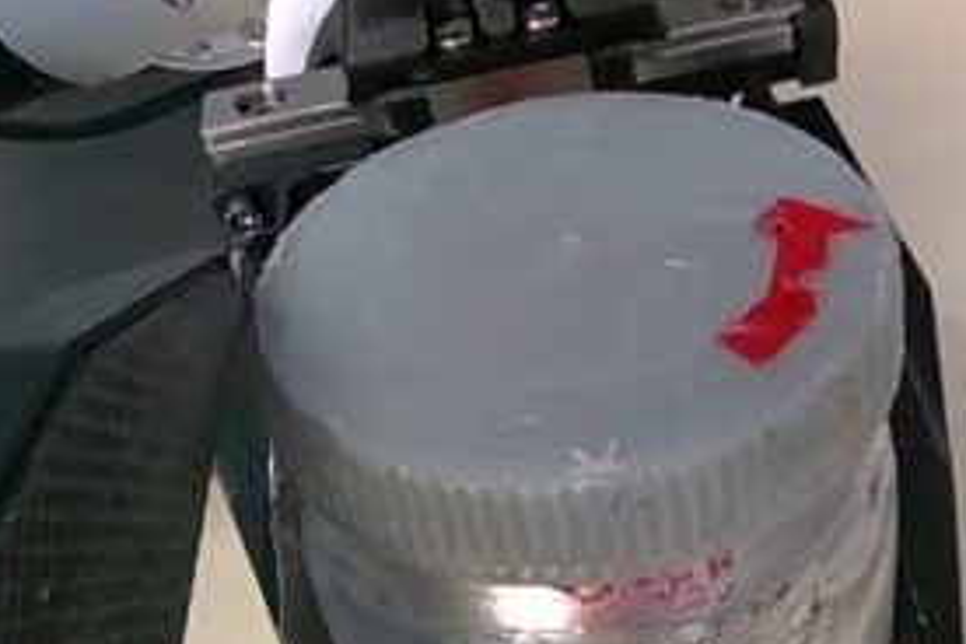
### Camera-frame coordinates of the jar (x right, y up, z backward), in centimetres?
(-0.2, -1.0, -9.3)

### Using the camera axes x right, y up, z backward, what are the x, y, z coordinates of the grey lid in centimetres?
(-0.6, -1.4, -8.8)

